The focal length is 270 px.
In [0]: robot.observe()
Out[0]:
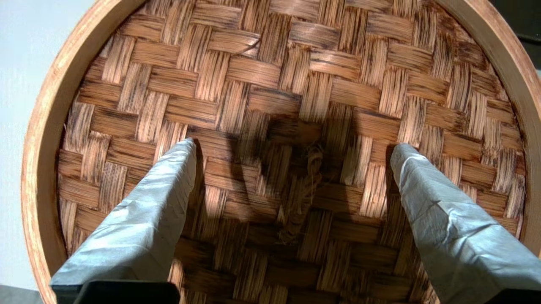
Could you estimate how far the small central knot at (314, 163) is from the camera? 12.9 centimeters.
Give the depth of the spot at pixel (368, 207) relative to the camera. 12.9 centimeters.
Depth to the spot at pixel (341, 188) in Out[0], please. 12.9 centimeters.
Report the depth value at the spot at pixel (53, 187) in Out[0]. 13.0 centimeters.
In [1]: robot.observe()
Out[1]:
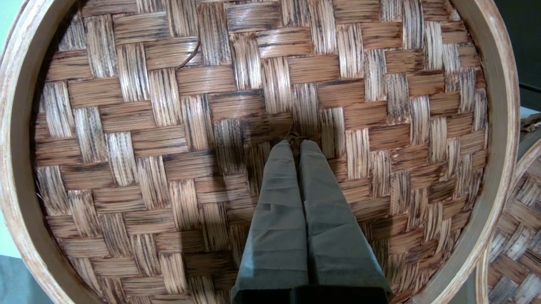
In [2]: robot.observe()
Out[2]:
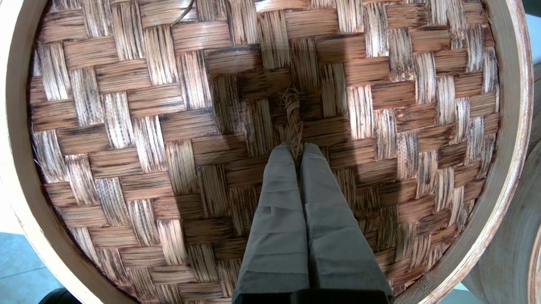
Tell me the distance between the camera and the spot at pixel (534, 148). 17.3 centimeters.
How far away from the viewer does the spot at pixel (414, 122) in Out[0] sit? 13.0 centimeters.
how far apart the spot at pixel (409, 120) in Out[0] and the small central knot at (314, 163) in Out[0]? 5.1 centimeters.
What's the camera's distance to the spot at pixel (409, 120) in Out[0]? 13.0 centimeters.
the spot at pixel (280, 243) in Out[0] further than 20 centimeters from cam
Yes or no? No.
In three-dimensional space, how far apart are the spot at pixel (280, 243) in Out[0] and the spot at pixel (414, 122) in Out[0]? 8.8 centimeters.
